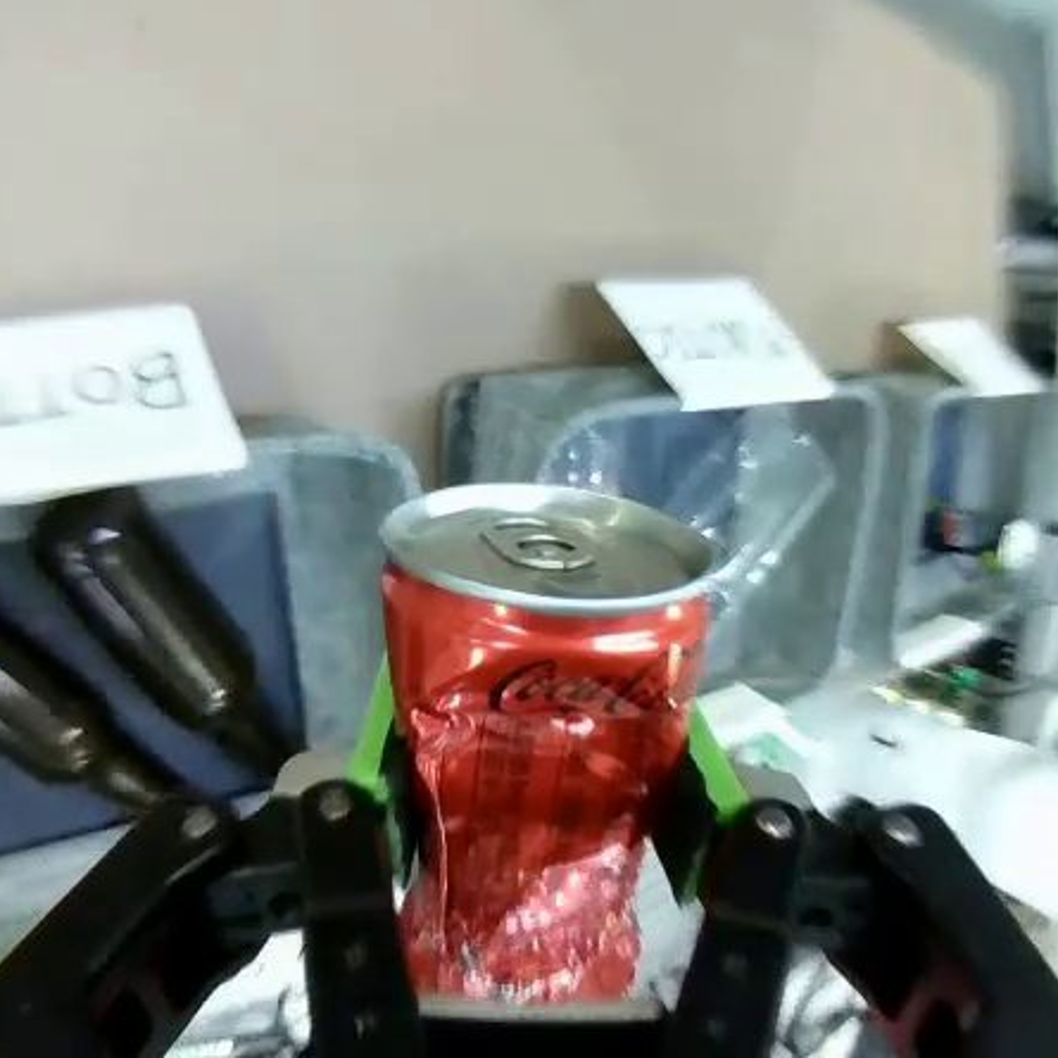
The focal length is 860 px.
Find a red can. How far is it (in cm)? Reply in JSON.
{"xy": [533, 723], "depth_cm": 11.7}
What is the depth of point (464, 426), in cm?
39.9
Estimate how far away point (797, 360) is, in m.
0.417
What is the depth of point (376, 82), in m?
0.339
